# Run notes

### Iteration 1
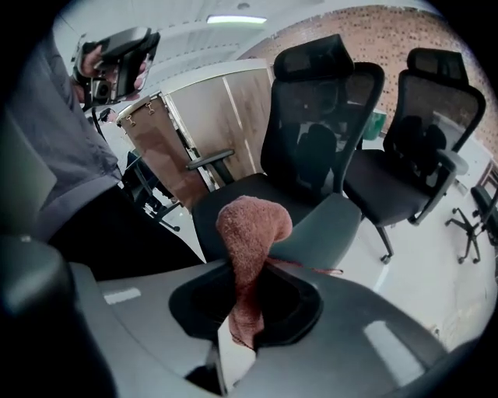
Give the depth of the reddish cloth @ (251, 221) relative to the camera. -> 0.094 meters
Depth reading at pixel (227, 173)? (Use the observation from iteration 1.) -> 0.614 meters
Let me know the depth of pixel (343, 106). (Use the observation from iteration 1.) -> 0.261 meters

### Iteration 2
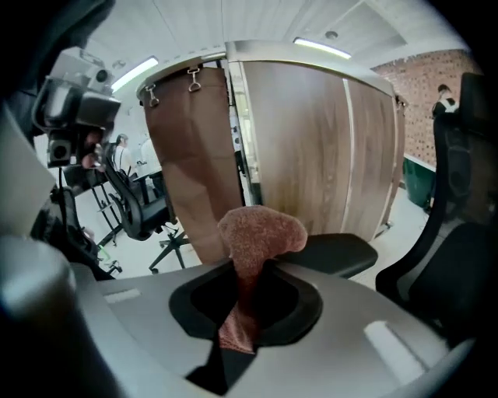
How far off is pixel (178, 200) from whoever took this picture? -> 0.364 meters
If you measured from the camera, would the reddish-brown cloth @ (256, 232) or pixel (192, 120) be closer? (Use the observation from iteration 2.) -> the reddish-brown cloth @ (256, 232)
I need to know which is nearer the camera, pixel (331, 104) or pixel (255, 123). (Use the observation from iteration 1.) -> pixel (331, 104)
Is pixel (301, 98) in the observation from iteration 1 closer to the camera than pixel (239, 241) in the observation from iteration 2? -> no
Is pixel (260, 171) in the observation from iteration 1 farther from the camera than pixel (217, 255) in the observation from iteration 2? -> yes
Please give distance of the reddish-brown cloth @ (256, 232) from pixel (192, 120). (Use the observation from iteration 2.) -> 0.335 meters
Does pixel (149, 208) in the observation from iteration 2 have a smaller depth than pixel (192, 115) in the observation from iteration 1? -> no
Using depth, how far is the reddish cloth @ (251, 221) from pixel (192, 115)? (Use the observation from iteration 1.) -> 0.769 meters
